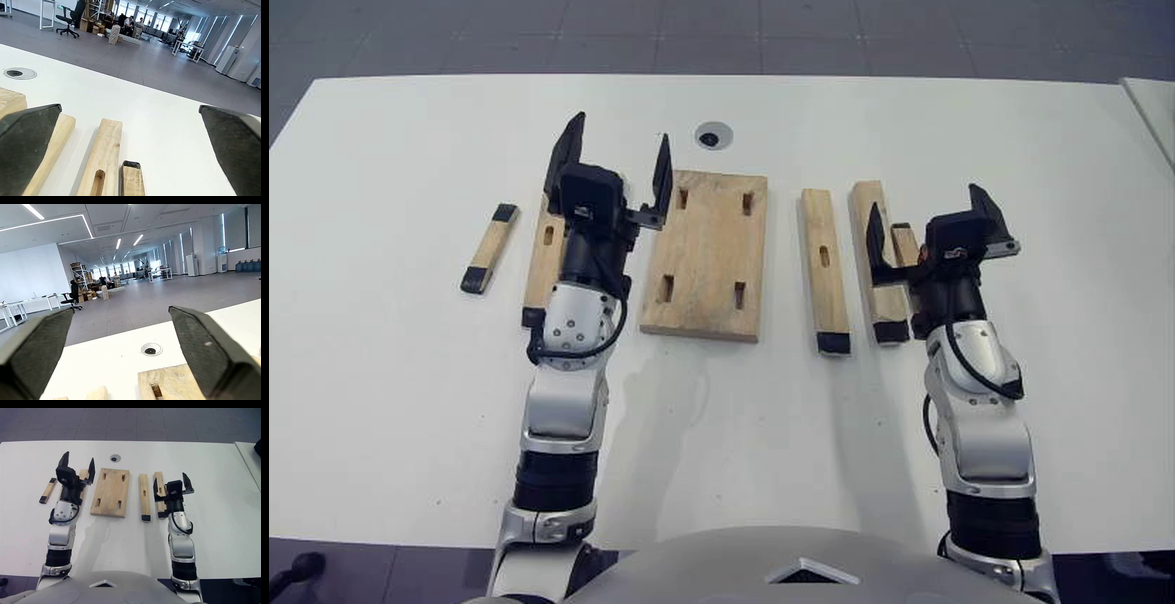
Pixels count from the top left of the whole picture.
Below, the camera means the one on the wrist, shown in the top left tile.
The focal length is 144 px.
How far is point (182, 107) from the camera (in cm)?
40.3
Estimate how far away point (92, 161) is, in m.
0.161
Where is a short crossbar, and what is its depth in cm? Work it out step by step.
Location: (131, 183)
Opposite edges: (121, 182), (143, 182)
Size in pixels = 143 - 121 = 22 px
True size ≈ 2.6 cm
Depth = focal length · true size / size in pixels = 144 · 2.6 / 22 = 17.0 cm
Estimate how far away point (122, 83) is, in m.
0.427
